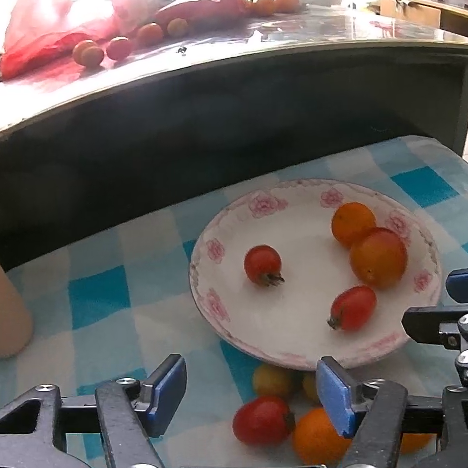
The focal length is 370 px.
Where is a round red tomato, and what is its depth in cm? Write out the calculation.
Location: (262, 264)
Edges: (260, 245), (265, 286)
Size in the image = √((265 - 260)² + (286 - 245)²) = 41 px
Physical size ≈ 3.0 cm
Distance from the camera = focal length · physical size / size in the image = 370 · 3.0 / 41 = 27.1 cm
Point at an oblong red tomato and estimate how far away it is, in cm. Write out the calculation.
Location: (354, 308)
Edges: (346, 332), (359, 285)
Size in the image = √((359 - 346)² + (332 - 285)²) = 49 px
Physical size ≈ 3.2 cm
Distance from the camera = focal length · physical size / size in the image = 370 · 3.2 / 49 = 24.2 cm
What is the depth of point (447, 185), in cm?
34.9
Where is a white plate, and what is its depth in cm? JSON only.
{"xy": [304, 301], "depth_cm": 26.7}
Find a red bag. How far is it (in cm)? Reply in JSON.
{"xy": [56, 33], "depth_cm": 50.1}
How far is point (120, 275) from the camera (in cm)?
31.2
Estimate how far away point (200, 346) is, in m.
0.26
